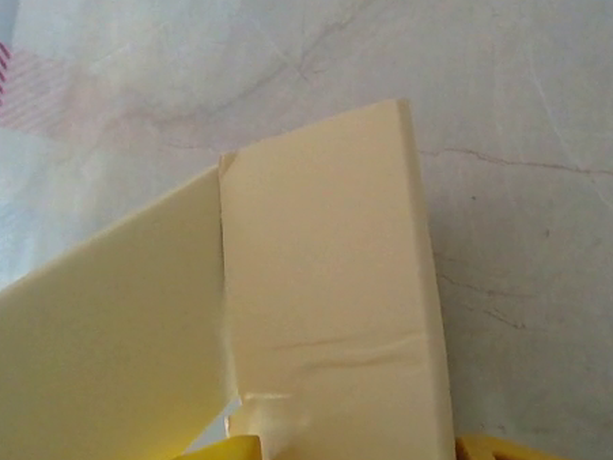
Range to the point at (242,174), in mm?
105 millimeters
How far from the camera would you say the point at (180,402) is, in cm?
10.0 centimeters
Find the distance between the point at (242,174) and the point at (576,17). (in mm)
82 millimeters
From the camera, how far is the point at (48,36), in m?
0.453 meters
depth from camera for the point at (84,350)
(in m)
0.096 meters
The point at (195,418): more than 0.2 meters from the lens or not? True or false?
false
